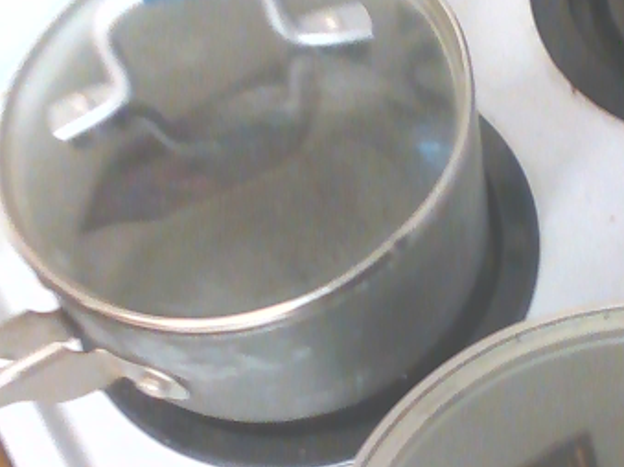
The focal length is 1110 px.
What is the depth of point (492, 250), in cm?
43.2
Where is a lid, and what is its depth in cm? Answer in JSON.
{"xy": [231, 127], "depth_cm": 35.9}
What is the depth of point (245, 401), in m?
0.371
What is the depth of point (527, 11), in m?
0.483
